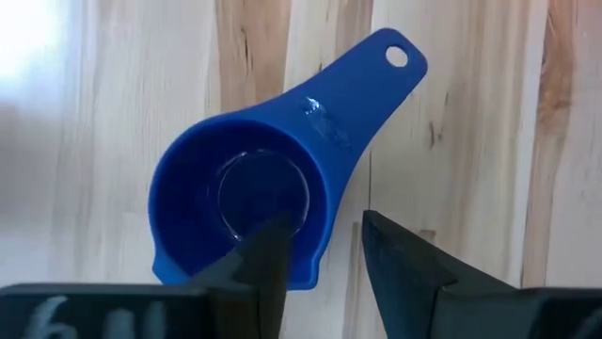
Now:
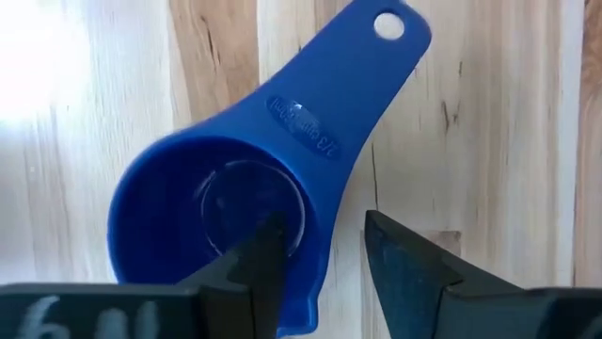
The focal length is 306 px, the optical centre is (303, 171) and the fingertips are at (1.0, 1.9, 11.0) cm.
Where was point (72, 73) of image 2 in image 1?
[120, 63]
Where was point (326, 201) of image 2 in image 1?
[336, 184]
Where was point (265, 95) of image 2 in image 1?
[297, 94]
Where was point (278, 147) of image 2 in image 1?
[303, 135]
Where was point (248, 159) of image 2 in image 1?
[268, 149]
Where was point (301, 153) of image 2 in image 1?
[321, 143]
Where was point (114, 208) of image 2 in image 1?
[156, 176]
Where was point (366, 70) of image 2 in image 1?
[376, 86]
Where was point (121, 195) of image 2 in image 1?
[163, 165]
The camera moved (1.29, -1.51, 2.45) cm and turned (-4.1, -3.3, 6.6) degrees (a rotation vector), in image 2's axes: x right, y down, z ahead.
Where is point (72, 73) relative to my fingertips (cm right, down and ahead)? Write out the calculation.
In image 1: (120, 63)
Lens distortion: small
Corrected for the turn = (120, 63) rotated by (4.1, 3.3, -6.6) degrees = (127, 63)
Shift in x = 127 − 72 = 55 px
Pixels from centre = 127 − 303 = -176 px
Depth = (focal length × move right − pixels from centre × move ahead) ÷ shift = (306 × 1.29 − (-176) × 2.45) ÷ 55 = (394.74 − (-431.2)) ÷ 55 = 825.94 ÷ 55 = 15.0 cm
Right of the camera ≈ -11.5 cm
Down from the camera ≈ -4.9 cm
Offset = (right, down, depth) − fingertips = (-11.5, -4.9, 15.0) − (1.0, 1.9, 11.0) = (-12.5, -6.8, 4.0) cm
Between the fingers? no
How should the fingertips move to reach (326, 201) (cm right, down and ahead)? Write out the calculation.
In image 1: (336, 184)
Lens distortion: small
Corrected for the turn = (336, 184) rotated by (4.1, 3.3, -6.6) degrees = (354, 157)
Shift in y = 157 − 201 = -44 px
Pixels from centre = 157 − 171 = -14 px
Depth = (focal length × move down − pixels from centre × move ahead) ÷ shift = (306 × (-1.51) − (-14) × 2.45) ÷ (-44) = (-462.06 − (-34.3)) ÷ (-44) = -427.76 ÷ (-44) = 9.7 cm
Right of the camera = (x − centre x) × depth ÷ focal length = (326 − 303) × 9.7 ÷ 306 = 0.7 cm
Down from the camera = (y − centre y) × depth ÷ focal length = (201 − 171) × 9.7 ÷ 306 = 1.0 cm
Offset = (right, down, depth) − fingertips = (0.7, 1.0, 9.7) − (1.0, 1.9, 11.0) = (-0.3, -0.9, -1.3) cm
Between the fingers? maybe
